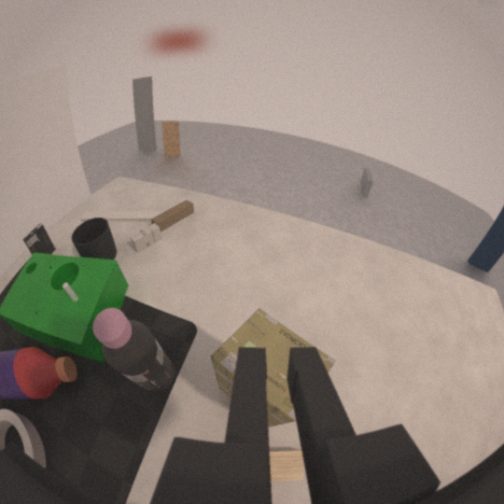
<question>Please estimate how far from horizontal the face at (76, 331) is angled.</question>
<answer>0°</answer>
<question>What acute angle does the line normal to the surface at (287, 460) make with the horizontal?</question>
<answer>90°</answer>
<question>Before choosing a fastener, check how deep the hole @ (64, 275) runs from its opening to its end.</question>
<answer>2.8 cm</answer>
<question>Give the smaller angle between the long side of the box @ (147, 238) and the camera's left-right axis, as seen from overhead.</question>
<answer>49°</answer>
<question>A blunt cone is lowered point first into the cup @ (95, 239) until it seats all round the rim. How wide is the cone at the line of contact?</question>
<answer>7.0 cm</answer>
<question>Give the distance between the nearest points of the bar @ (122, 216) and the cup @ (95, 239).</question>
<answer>7.2 cm</answer>
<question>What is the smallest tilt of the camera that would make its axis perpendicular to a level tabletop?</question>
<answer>46°</answer>
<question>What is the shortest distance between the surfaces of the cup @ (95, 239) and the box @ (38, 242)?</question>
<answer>9.9 cm</answer>
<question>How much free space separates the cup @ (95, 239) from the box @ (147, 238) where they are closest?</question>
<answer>3.2 cm</answer>
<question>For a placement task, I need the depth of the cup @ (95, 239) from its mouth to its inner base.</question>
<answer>5.8 cm</answer>
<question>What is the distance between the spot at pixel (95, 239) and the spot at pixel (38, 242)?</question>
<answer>17.2 cm</answer>
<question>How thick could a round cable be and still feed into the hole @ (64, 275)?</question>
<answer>5.3 cm</answer>
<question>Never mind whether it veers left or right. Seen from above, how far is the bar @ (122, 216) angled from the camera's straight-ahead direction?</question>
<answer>84°</answer>
